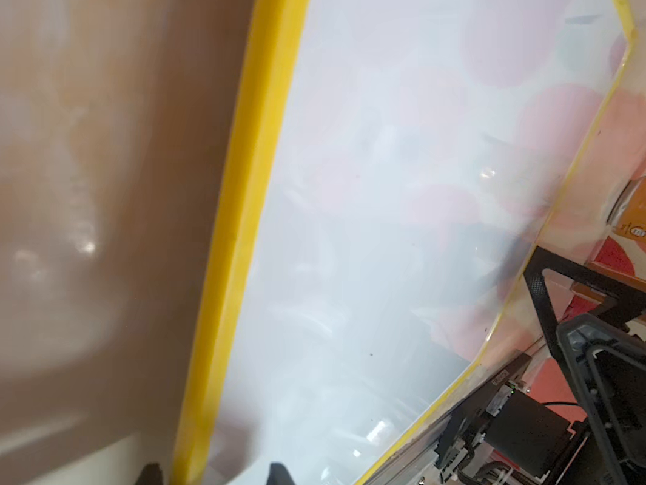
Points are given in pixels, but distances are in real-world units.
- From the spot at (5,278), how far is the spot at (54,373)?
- 0.024 meters
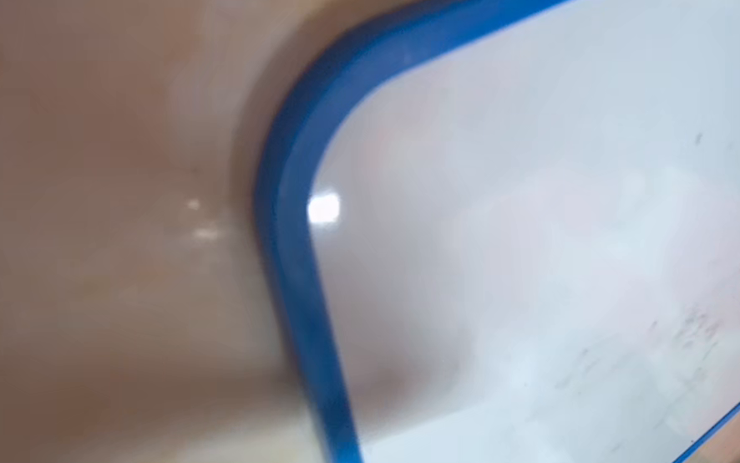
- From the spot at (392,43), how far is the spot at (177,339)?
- 0.043 meters
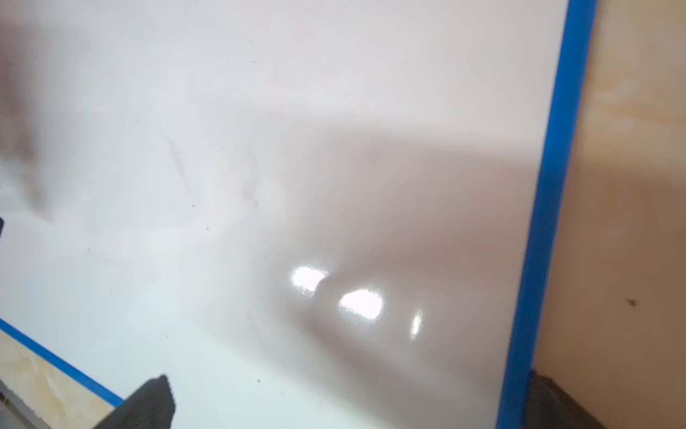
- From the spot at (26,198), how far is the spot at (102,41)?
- 0.096 meters
